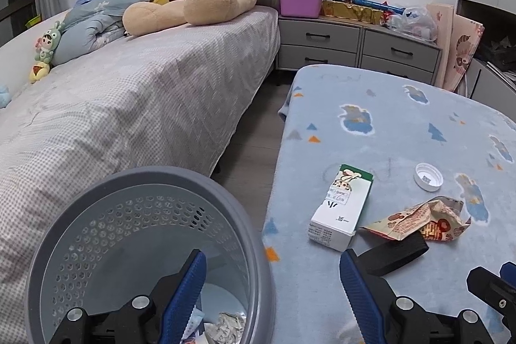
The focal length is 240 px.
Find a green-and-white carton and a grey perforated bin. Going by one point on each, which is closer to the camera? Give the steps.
Green-and-white carton: pixel (340, 208), depth ≈ 20.0 cm
Grey perforated bin: pixel (146, 284), depth ≈ 33.8 cm
Depths: 20.0 < 33.8
Closer to the camera: green-and-white carton
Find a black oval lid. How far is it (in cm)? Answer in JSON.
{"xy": [395, 256], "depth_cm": 17.3}
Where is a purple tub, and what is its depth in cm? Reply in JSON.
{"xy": [299, 0], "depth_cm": 93.4}
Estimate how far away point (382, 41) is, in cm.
99.6
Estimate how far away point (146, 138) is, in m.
0.41
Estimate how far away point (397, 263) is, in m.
0.18
